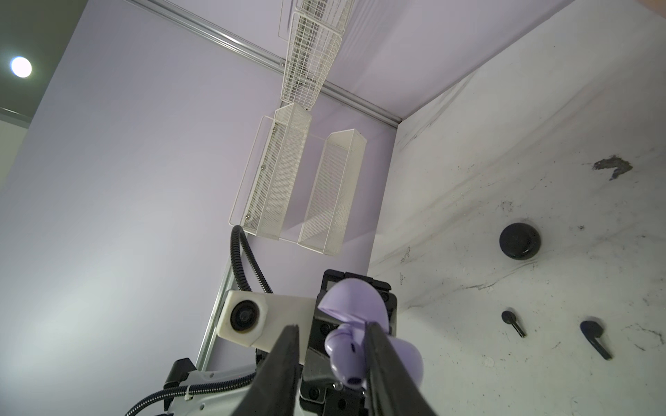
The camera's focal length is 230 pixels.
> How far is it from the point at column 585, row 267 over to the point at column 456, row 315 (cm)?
19.1
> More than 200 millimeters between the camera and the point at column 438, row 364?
yep
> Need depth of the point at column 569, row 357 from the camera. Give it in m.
0.258
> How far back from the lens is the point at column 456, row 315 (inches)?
15.8
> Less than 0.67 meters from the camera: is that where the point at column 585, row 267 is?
yep
